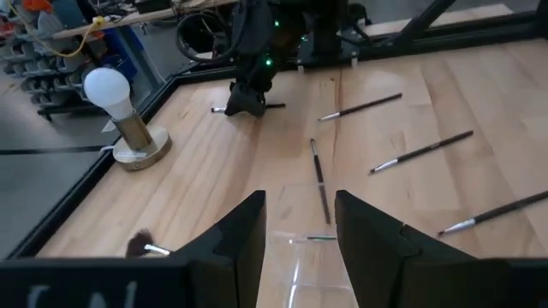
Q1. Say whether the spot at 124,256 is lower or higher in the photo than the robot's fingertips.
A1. Lower

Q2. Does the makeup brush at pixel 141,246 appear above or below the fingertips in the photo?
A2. Below

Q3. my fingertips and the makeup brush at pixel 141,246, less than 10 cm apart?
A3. No

